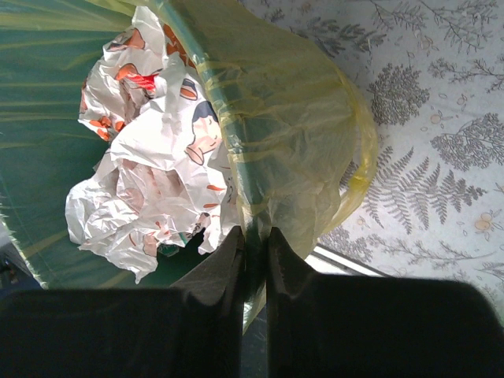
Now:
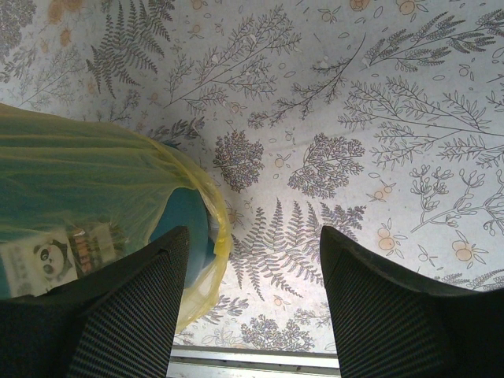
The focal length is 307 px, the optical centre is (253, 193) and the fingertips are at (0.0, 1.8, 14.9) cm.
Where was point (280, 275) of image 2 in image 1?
[375, 205]
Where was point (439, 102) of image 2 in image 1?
out of view
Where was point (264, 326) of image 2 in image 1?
[337, 232]
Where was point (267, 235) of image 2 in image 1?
[383, 171]
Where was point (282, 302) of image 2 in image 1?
[363, 223]
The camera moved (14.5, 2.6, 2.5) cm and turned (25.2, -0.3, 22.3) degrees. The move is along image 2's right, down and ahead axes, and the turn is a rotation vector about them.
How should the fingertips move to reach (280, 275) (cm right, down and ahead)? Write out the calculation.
Match in image 1: (375, 205)
Lens distortion: small
With the camera's turn undone = (375, 205) rotated by (-25.2, 0.3, -22.3) degrees = (410, 293)
Disparity in x = 410 - 280 = 130 px
Pixels from centre = 410 - 253 = 157 px
Depth = (focal length * move right - pixels from centre * move ahead) / disparity = (307 * 14.5 - 157 * 2.5) / 130 = (4451.5 - 392.5) / 130 = 4059 / 130 = 31.2 cm
Right of the camera = (x - centre x) * depth / focal length = (280 - 253) * 31.2 / 307 = 2.7 cm
Down from the camera = (y - centre y) * depth / focal length = (275 - 193) * 31.2 / 307 = 8.3 cm
From the fingertips = (right, down, depth) - fingertips = (2.7, 8.3, 31.2) - (0.0, 1.8, 14.9) = (2.7, 6.5, 16.3) cm
Between the fingers? no
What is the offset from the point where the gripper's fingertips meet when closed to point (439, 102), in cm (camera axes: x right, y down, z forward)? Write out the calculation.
Match in image 1: out of view, so can't triangulate
Estimated depth ≈ 23.9 cm
Right of the camera ≈ 14.7 cm
Down from the camera ≈ -7.2 cm
From the fingertips = (right, down, depth) - fingertips = (14.7, -7.2, 23.9) - (0.0, 1.8, 14.9) = (14.7, -9.0, 9.0) cm
Between the fingers? no
